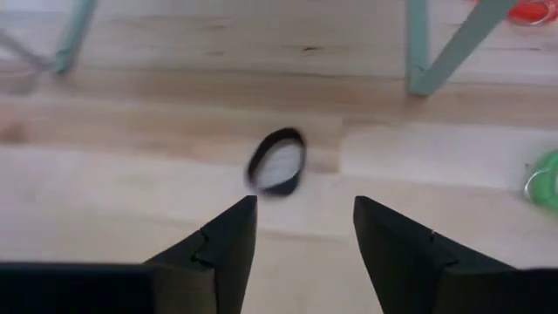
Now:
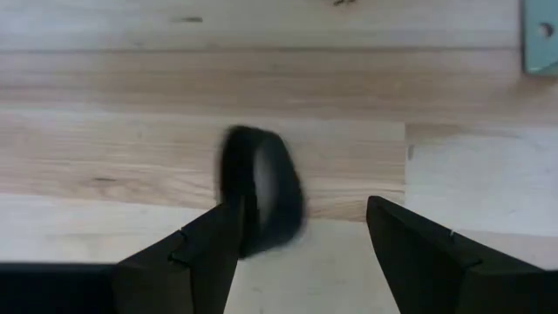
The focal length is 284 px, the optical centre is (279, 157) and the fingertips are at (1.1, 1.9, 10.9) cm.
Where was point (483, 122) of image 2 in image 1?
[385, 119]
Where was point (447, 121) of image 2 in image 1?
[366, 118]
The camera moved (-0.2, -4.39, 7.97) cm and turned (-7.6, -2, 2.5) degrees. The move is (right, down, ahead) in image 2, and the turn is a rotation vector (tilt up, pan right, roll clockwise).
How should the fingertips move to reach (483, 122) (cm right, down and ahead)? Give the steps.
Same point in image 1: (385, 119)
Lens distortion: small
With the camera's turn undone = (385, 119) rotated by (7.6, 2, -2.5) degrees = (397, 74)
Shift in x = 397 - 483 = -86 px
Pixels from centre = 397 - 279 = 118 px
Depth = (focal length * move right - pixels from centre * move ahead) / shift = (284 * (-0.2) - 118 * 7.97) / (-86) = (-56.8 - 940.46) / (-86) = -997.26 / (-86) = 11.6 cm
Right of the camera = (x - centre x) * depth / focal length = (483 - 279) * 11.6 / 284 = 8.3 cm
Down from the camera = (y - centre y) * depth / focal length = (122 - 157) * 11.6 / 284 = -1.4 cm
Offset = (right, down, depth) - fingertips = (8.3, -1.4, 11.6) - (1.1, 1.9, 10.9) = (7.2, -3.3, 0.7) cm
Would the fingertips close on that exact spot? no
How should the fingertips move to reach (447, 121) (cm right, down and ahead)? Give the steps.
Same point in image 1: (366, 118)
Lens distortion: small
With the camera's turn undone = (366, 118) rotated by (7.6, 2, -2.5) degrees = (377, 74)
Shift in x = 377 - 447 = -70 px
Pixels from centre = 377 - 279 = 98 px
Depth = (focal length * move right - pixels from centre * move ahead) / shift = (284 * (-0.2) - 98 * 7.97) / (-70) = (-56.8 - 781.06) / (-70) = -837.86 / (-70) = 12.0 cm
Right of the camera = (x - centre x) * depth / focal length = (447 - 279) * 12.0 / 284 = 7.1 cm
Down from the camera = (y - centre y) * depth / focal length = (121 - 157) * 12.0 / 284 = -1.5 cm
Offset = (right, down, depth) - fingertips = (7.1, -1.5, 12.0) - (1.1, 1.9, 10.9) = (6.0, -3.4, 1.1) cm
Would the fingertips close on that exact spot? no
